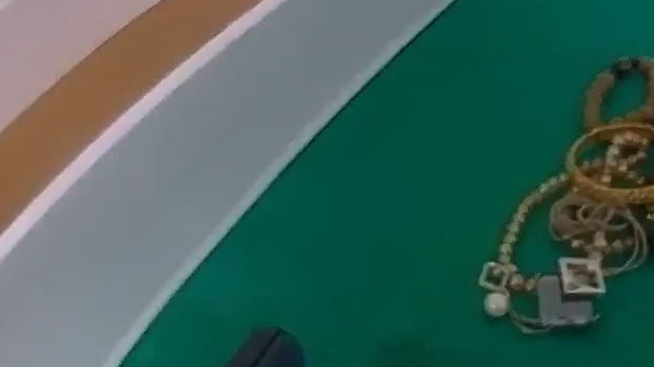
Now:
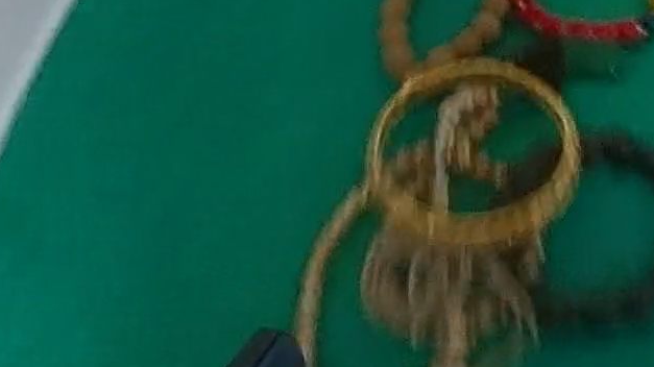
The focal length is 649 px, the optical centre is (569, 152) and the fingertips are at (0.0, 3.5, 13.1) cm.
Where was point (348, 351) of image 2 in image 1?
[532, 247]
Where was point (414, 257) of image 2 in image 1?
[584, 205]
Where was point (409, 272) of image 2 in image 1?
[579, 211]
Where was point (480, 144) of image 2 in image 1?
[632, 167]
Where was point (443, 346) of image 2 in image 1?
[590, 247]
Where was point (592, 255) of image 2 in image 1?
out of view
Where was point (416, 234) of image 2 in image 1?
[589, 191]
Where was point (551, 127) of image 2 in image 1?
out of view
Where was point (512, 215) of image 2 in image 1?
[643, 190]
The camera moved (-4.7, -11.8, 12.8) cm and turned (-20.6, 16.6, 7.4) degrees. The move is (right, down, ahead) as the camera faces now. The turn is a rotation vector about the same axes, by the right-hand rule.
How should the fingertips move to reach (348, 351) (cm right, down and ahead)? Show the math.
Match in image 1: (532, 247)
Lens distortion: noticeable, but triangulation still works here
With the camera's turn undone = (532, 247) rotated by (20.6, -16.6, -7.4) degrees = (329, 26)
Disparity in y = 26 - 351 = -325 px
Pixels from centre = 26 - 152 = -126 px
Depth = (focal length * move down - pixels from centre * move ahead) / disparity = (649 * (-11.8) - (-126) * 12.8) / (-325) = (-7658.2 - (-1612.8)) / (-325) = -6045.4 / (-325) = 18.6 cm
Right of the camera: about -6.8 cm
Down from the camera: about 6.2 cm
Offset = (right, down, depth) - fingertips = (-6.8, 6.2, 18.6) - (0.0, 3.5, 13.1) = (-6.8, 2.7, 5.5) cm
Would the fingertips close on that exact spot? no
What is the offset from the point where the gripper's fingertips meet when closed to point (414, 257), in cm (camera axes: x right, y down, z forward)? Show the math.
Match in image 1: (584, 205)
Lens distortion: small
With the camera's turn undone = (584, 205) rotated by (20.6, -16.6, -7.4) degrees = (378, -26)
Disparity in y = -26 - 257 = -283 px
Pixels from centre = -26 - 152 = -178 px
Depth = (focal length * move down - pixels from centre * move ahead) / disparity = (649 * (-11.8) - (-178) * 12.8) / (-283) = (-7658.2 - (-2278.4)) / (-283) = -5379.8 / (-283) = 19.0 cm
Right of the camera: about -4.7 cm
Down from the camera: about 3.2 cm
Offset = (right, down, depth) - fingertips = (-4.7, 3.2, 19.0) - (0.0, 3.5, 13.1) = (-4.7, -0.3, 5.9) cm
Would the fingertips close on that exact spot? no
